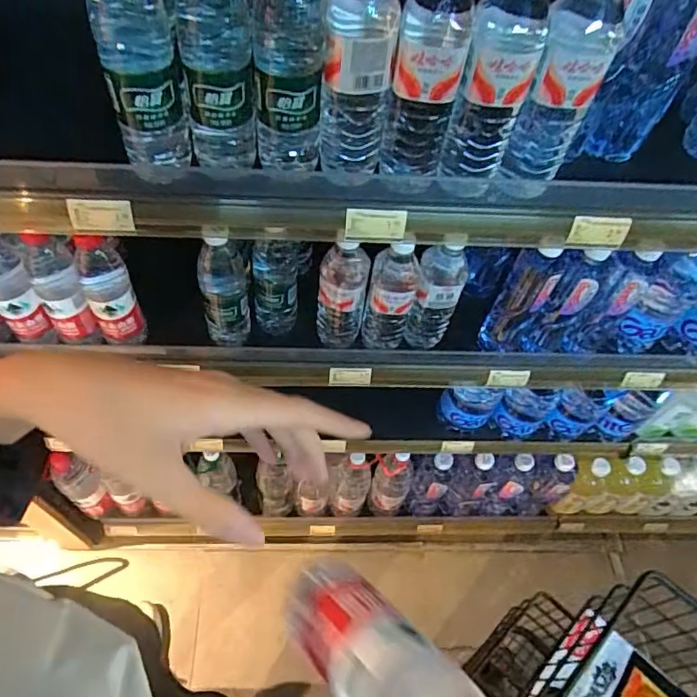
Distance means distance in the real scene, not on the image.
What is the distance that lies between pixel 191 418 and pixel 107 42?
14.98 inches

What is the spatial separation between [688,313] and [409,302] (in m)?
0.435

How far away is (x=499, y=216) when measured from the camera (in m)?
0.597

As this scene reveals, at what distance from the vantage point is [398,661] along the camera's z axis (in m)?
0.298

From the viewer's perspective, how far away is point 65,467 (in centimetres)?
108.7

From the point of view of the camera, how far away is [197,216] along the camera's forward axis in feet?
1.863

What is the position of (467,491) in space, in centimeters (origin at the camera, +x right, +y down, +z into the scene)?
(27.9, 33.5, 125.9)

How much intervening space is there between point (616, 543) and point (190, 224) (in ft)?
4.953

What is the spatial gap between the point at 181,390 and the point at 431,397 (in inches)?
36.17

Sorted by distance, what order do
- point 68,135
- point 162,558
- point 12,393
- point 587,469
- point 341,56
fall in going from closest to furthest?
point 12,393
point 341,56
point 68,135
point 587,469
point 162,558

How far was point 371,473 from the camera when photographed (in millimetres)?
1267

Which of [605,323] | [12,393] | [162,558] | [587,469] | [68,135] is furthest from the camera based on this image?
[162,558]

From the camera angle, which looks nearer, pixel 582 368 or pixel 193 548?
pixel 582 368

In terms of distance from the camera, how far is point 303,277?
2.531 feet

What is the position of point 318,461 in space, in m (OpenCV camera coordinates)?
(-0.020, 0.074, 0.349)

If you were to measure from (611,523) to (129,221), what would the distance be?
4.639ft

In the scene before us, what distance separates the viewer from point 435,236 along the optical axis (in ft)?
2.012

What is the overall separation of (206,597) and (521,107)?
4.544 ft

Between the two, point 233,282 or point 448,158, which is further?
point 233,282

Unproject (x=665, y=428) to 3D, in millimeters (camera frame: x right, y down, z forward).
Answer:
(639, 160, 1099)

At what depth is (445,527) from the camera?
1.411 m

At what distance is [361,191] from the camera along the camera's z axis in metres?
0.572

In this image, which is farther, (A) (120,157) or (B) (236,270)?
(B) (236,270)
